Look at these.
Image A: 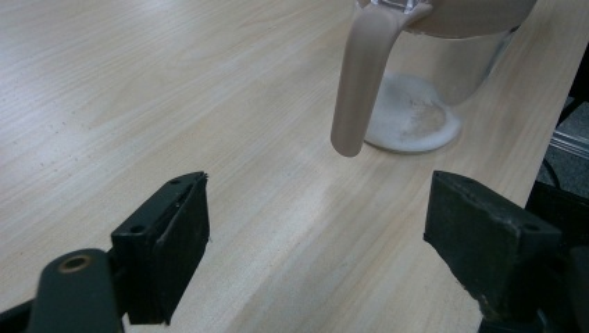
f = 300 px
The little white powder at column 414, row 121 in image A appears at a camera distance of 6.7in.
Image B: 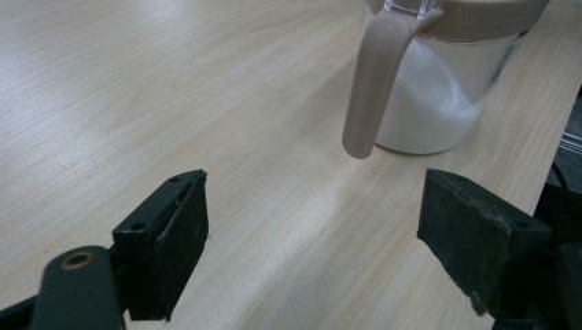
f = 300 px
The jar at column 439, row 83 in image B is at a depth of 5.9in.
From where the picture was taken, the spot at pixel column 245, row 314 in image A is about 5.2in away.
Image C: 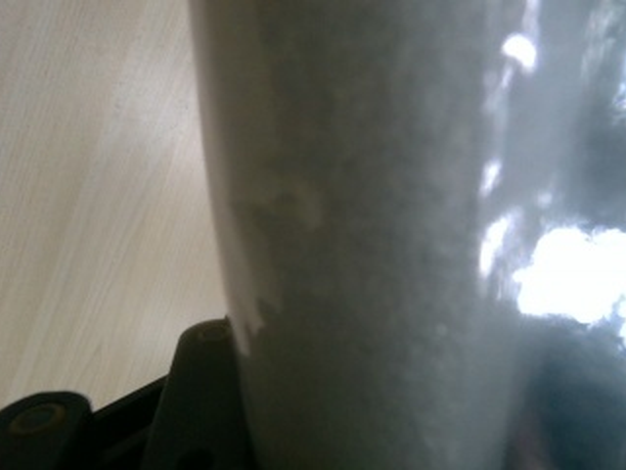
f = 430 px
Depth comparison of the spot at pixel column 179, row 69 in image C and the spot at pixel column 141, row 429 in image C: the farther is the spot at pixel column 179, row 69 in image C.
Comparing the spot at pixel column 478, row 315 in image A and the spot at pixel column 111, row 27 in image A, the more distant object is the spot at pixel column 111, row 27 in image A.
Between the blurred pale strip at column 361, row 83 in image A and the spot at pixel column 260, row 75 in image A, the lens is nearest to the blurred pale strip at column 361, row 83 in image A.
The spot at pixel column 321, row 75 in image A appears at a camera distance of 9.4in.
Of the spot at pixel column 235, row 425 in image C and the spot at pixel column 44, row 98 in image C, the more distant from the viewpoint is the spot at pixel column 44, row 98 in image C.
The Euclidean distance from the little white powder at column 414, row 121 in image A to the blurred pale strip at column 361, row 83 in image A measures 2.4in.
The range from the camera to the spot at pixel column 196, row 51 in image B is 10.8in.
